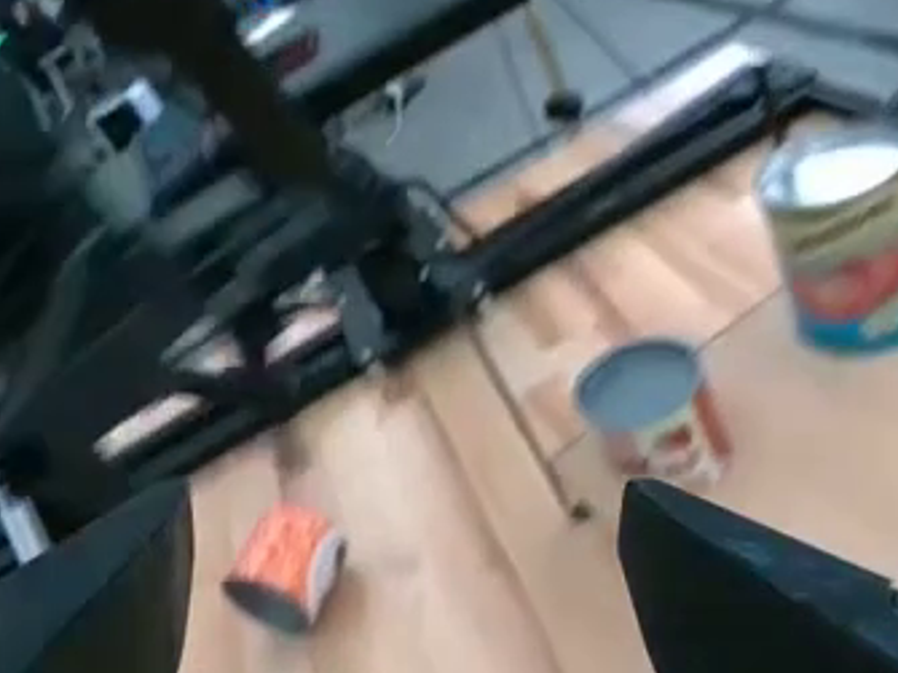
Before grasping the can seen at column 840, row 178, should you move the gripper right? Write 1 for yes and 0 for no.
1
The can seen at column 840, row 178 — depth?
Close to 0.411 metres.
